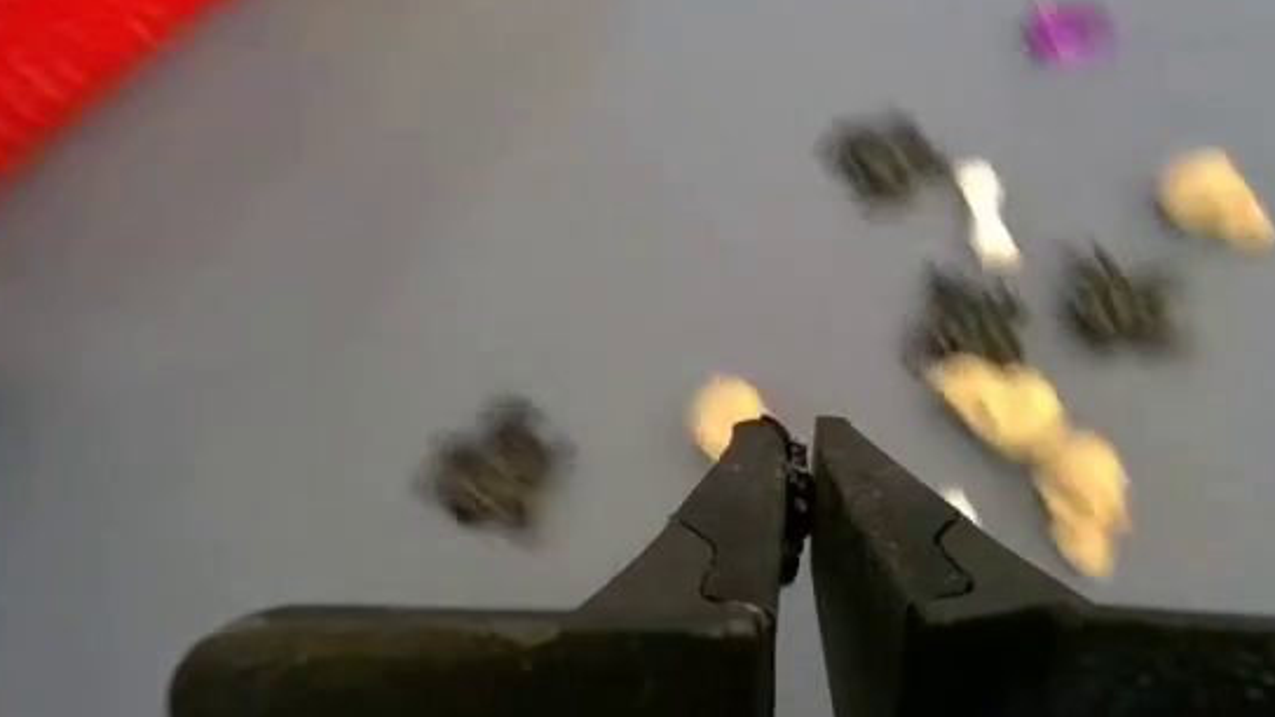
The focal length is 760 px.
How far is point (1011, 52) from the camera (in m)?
0.21
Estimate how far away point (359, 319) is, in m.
0.18
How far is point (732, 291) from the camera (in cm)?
17.9
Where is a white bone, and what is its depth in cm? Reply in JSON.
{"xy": [997, 251], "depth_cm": 17.9}
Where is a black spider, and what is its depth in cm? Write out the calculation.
Position in the image: (1116, 301)
Endpoints: (1067, 295), (1168, 299)
Size in pixels = sqrt((1168 - 1067)**2 + (299 - 295)**2) = 101 px
Actual size ~ 2.3 cm
Distance from the camera = focal length * actual size / size in pixels = 760 * 2.3 / 101 = 17.3 cm
